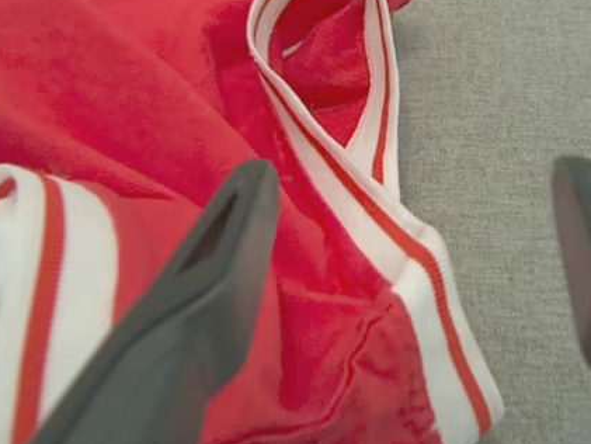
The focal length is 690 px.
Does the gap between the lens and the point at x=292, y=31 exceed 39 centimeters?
no
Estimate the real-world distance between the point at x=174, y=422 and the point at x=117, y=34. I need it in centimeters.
14.7 centimeters
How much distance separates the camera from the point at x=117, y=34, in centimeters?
19.9 centimeters
